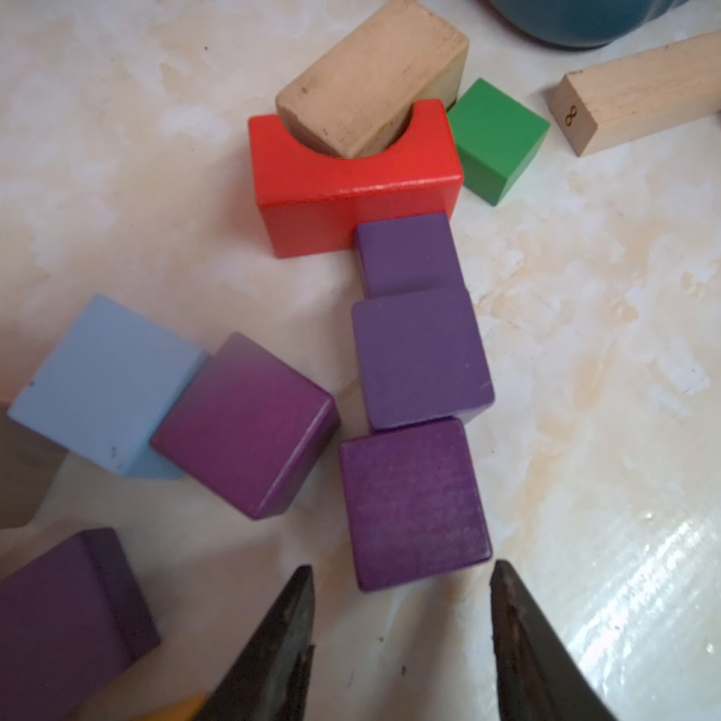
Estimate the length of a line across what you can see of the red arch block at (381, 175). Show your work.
Real size ~ 5.7 cm
Endpoints: (255, 188), (460, 168)
Apparent size = sqrt((460 - 255)**2 + (188 - 168)**2) = 206 px
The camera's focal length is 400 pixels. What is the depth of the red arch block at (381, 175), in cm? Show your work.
Distance = focal length * real size / apparent size = 400 * 5.7 / 206 = 11.1 cm
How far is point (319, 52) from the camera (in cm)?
16.0
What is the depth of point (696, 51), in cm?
15.4
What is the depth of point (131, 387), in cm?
8.9
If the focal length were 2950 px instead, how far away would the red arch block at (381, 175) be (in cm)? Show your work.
Distance = focal length * real size / apparent size = 2950 * 5.7 / 206 = 81.6 cm
